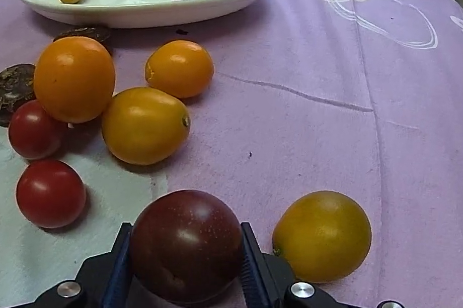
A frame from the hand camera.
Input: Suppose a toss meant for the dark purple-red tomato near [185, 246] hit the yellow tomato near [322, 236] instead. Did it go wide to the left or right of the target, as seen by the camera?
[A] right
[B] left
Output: A
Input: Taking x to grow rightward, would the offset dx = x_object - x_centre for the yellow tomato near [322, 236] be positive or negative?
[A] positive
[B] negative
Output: A
